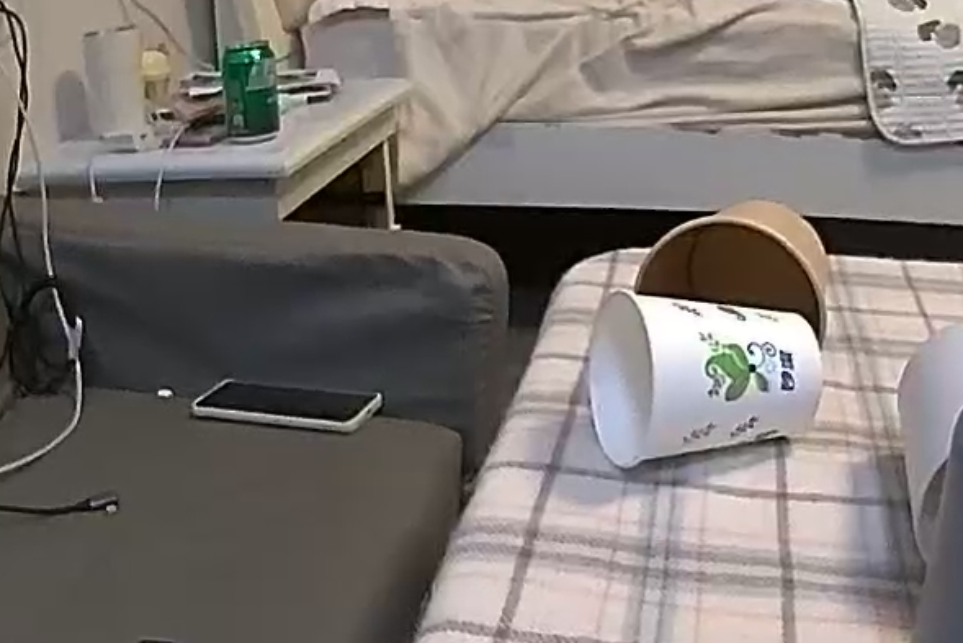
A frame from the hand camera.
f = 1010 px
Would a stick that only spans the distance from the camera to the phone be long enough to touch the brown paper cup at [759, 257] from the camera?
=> yes
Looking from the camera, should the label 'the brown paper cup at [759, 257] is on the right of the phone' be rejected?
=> no
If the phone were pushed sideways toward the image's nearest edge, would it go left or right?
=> left
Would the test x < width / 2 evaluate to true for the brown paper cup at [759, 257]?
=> no
